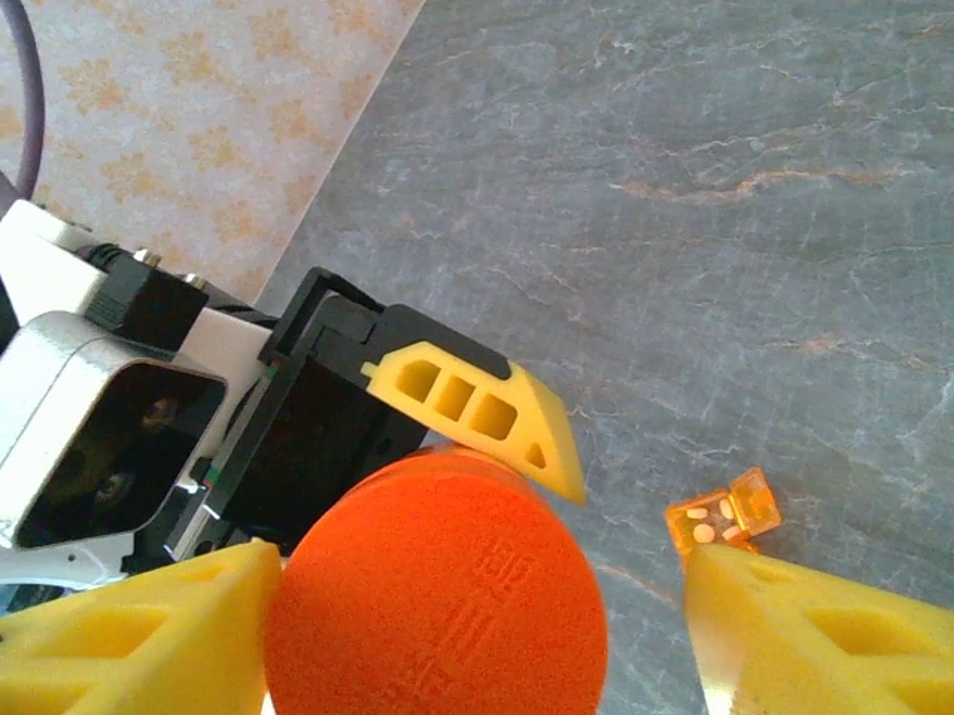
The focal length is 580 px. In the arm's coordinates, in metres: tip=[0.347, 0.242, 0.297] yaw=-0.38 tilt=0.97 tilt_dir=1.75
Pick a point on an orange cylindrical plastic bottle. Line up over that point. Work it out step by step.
Orange cylindrical plastic bottle: pixel (438, 595)
Spot straight below the gripper: (485, 571)
Offset right in the image ≈ 0.002 m
Offset up in the image ≈ -0.002 m
Image right, in the arm's axes = (cos(yaw), sin(yaw)) = (cos(-0.38), sin(-0.38)) = (0.929, -0.371)
Image up, in the arm's axes = (-sin(yaw), cos(yaw)) = (0.371, 0.929)
Move = offset right × image right + offset up × image up = 0.002 × (0.929, -0.371) + (-0.002) × (0.371, 0.929) = (0.001, -0.003) m
Target = tip + move = (0.347, 0.242) + (0.001, -0.003) = (0.348, 0.239) m
Length of the move = √(0.001² + (-0.003)²) = 0.003 m
Lined up before the move (within 0.02 m)? 0.003 < 0.02, so yes
